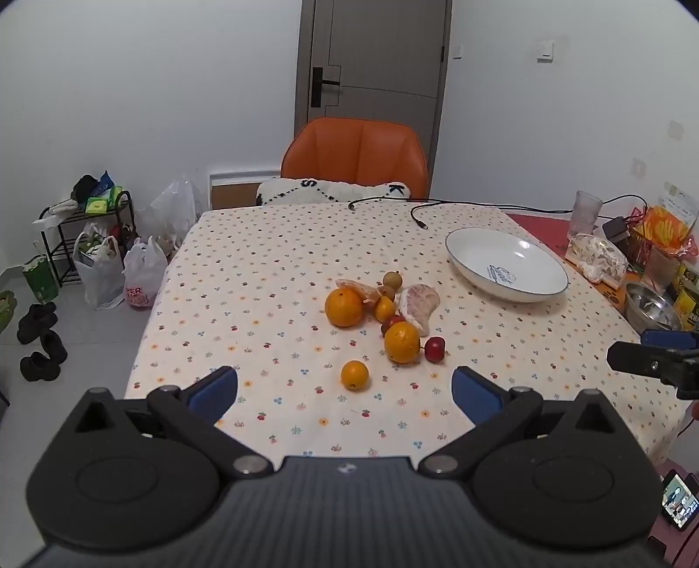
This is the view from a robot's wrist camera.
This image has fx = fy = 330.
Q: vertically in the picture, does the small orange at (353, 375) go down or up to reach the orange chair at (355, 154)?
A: up
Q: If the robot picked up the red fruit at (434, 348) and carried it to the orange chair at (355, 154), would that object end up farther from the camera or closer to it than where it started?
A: farther
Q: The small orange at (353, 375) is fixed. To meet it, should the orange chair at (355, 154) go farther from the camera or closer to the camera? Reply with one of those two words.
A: closer
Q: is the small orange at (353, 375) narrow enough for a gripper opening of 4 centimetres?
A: Yes
